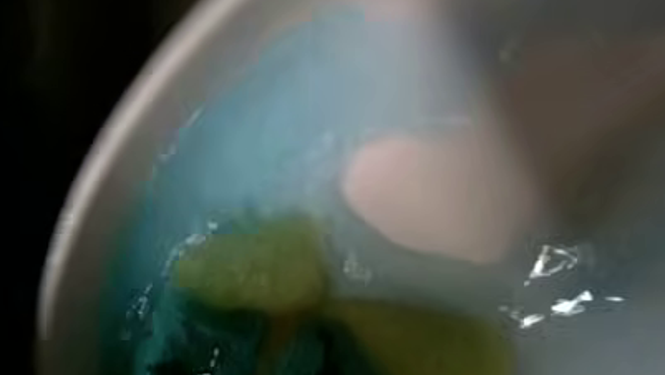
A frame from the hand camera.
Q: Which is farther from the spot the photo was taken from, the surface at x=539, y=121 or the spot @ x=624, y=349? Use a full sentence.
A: Of the two, the surface at x=539, y=121 and the spot @ x=624, y=349, the farther is the spot @ x=624, y=349.
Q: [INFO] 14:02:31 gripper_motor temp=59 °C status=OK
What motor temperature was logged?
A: 59 °C
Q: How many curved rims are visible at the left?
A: There is one curved rim visible.
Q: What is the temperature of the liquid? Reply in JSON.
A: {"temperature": null, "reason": "can't tell from a photo"}
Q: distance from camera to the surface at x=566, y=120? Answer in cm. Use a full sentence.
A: The surface at x=566, y=120 appears at a camera distance of 9.9 centimeters.
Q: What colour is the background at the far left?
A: The background at the far left is black.
